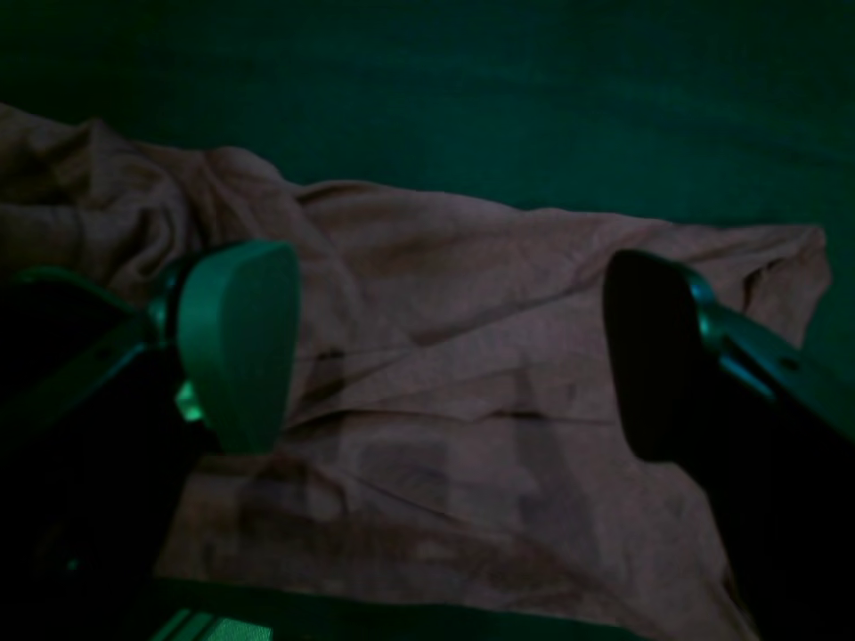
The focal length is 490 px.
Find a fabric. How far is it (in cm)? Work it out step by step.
Pixel: (454, 488)
Edge pixels: (315, 593), (377, 186)
Size in the image = √((377 - 315)² + (593 - 186)²) = 412 px
True size ≈ 19.3 cm
Distance = focal length × true size / size in the image = 490 × 19.3 / 412 = 23.0 cm
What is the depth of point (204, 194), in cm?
23.2
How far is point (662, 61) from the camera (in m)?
0.23
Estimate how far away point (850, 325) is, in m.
0.23
